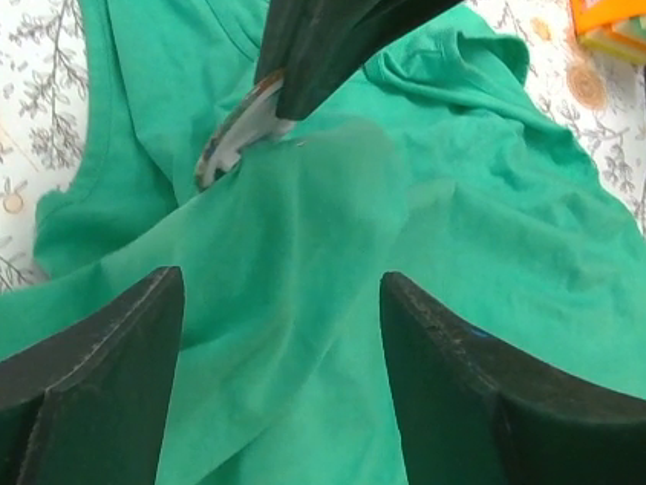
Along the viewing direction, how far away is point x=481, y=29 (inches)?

approx. 15.4 in

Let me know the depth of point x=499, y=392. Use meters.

approx. 0.077 m

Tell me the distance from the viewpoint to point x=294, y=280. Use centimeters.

approx. 18.1 cm

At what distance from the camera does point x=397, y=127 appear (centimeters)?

approx. 35.1 cm

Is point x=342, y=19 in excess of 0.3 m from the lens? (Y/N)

N

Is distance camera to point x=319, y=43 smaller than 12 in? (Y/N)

Y

